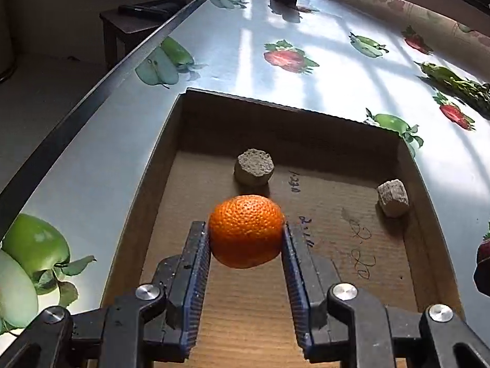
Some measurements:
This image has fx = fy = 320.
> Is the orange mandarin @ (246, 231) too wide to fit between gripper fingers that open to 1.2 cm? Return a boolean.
true
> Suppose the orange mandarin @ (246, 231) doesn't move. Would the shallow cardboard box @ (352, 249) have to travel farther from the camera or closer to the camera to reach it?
closer
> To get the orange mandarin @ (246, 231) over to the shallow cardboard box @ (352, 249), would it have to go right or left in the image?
right
